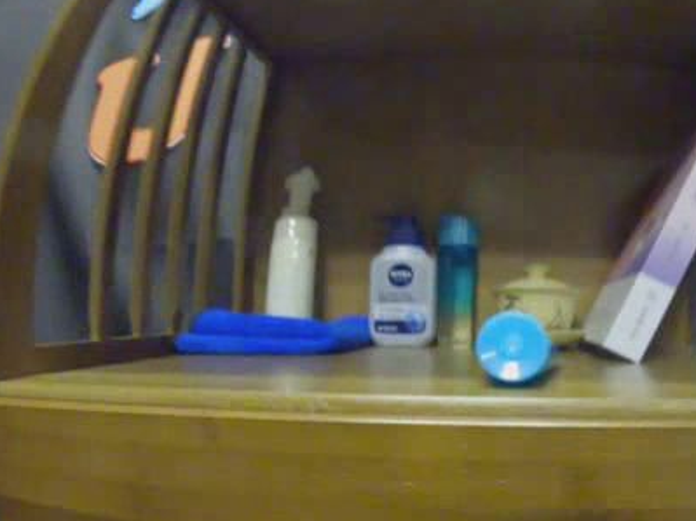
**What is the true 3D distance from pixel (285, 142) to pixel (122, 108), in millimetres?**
It's about 319 millimeters.

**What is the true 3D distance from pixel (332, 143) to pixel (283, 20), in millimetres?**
It's about 226 millimeters.

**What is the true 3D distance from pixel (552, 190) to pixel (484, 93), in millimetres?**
It's about 175 millimeters.

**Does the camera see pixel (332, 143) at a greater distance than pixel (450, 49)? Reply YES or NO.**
YES

